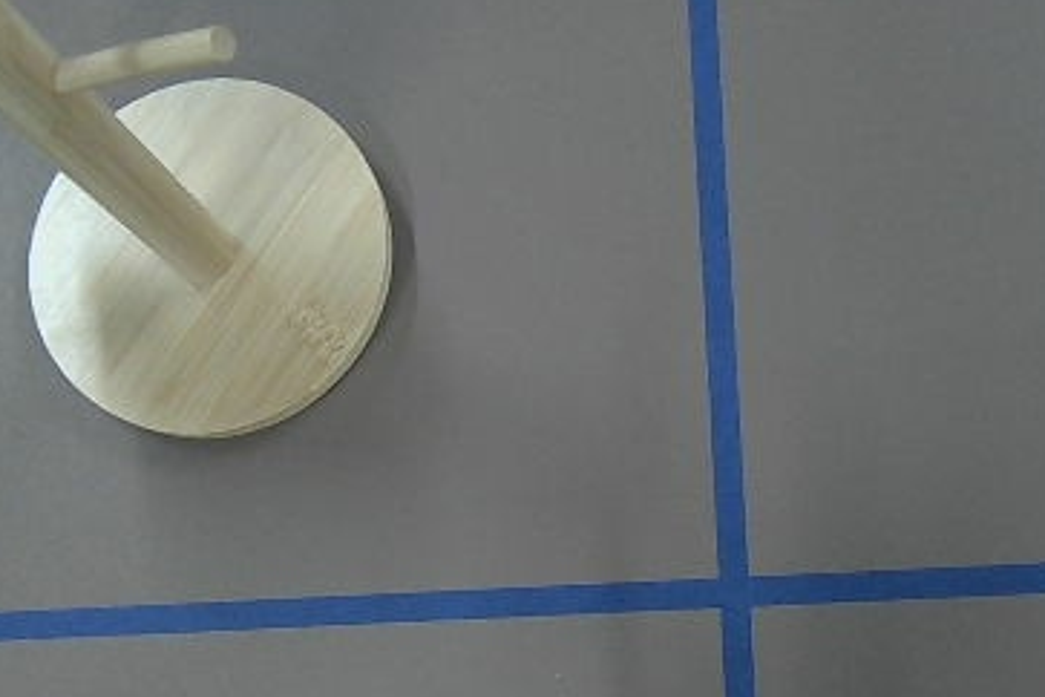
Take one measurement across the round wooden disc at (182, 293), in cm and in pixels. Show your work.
True span ≈ 12.6 cm
Opposite edges: (87, 394), (342, 127)
Span in pixels = sqrt((342 - 87)^2 + (394 - 127)^2) = 369 px
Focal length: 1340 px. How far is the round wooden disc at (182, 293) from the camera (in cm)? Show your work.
Depth = focal length * true span / span in pixels = 1340 * 12.6 / 369 = 45.8 cm
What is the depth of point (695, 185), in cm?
46.2
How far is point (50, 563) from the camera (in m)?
0.462
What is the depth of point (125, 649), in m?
0.455
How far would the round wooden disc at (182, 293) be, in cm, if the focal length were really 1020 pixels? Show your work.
Depth = focal length * true span / span in pixels = 1020 * 12.6 / 369 = 34.8 cm
